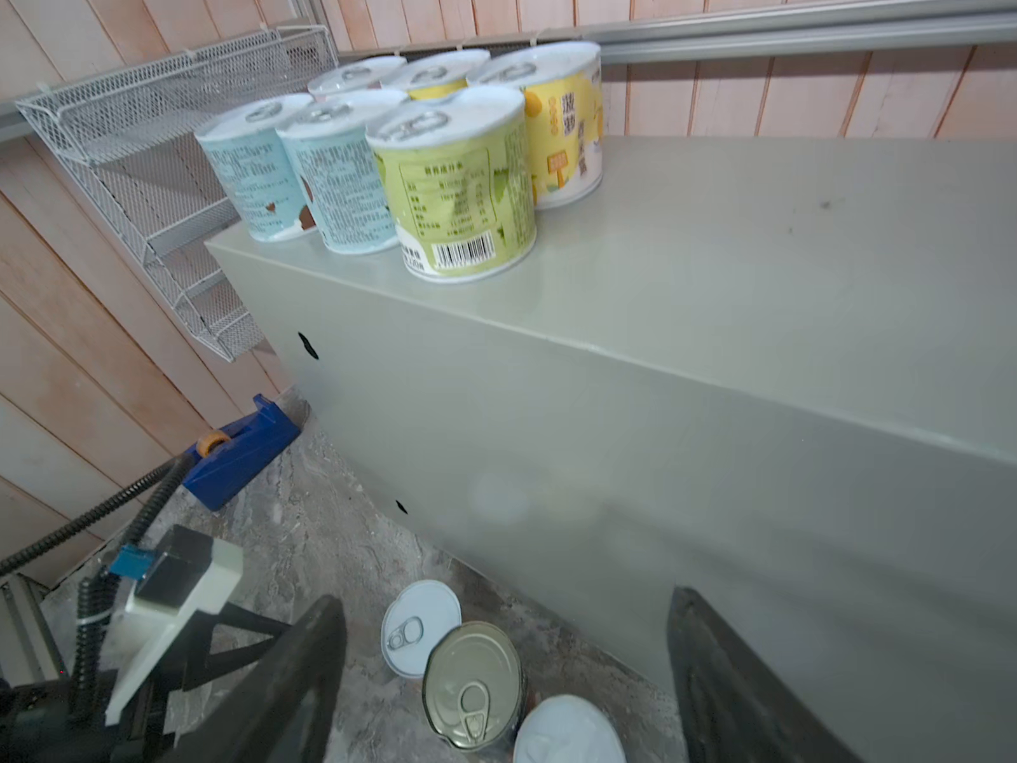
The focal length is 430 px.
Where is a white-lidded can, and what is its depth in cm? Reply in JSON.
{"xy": [238, 138], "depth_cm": 24.5}
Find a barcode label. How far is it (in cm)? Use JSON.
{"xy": [466, 252], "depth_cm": 20.1}
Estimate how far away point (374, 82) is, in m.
0.29
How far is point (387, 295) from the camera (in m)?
0.22
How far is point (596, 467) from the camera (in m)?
0.21
